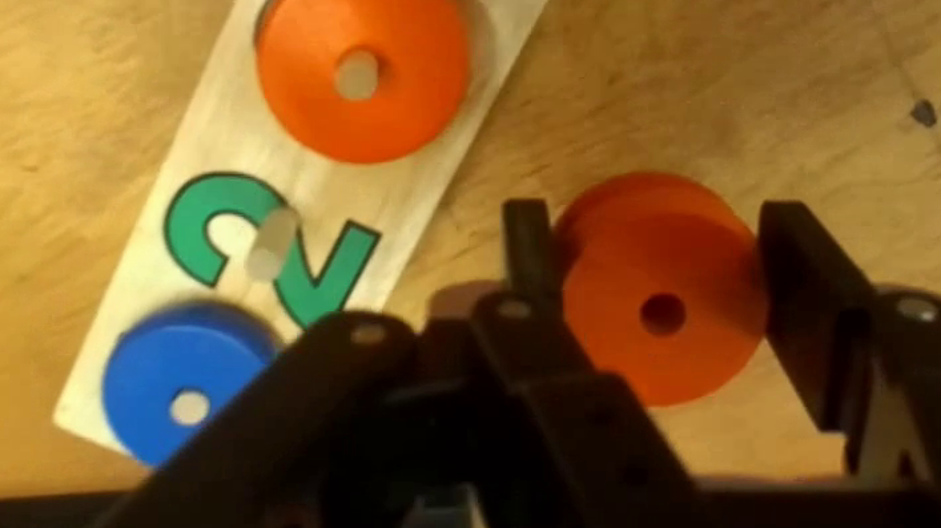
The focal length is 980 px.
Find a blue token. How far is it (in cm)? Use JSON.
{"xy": [165, 385], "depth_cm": 19.8}
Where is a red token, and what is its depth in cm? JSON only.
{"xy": [664, 362], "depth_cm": 16.1}
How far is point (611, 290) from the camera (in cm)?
15.8
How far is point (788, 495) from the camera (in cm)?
9.6
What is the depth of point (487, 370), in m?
0.115
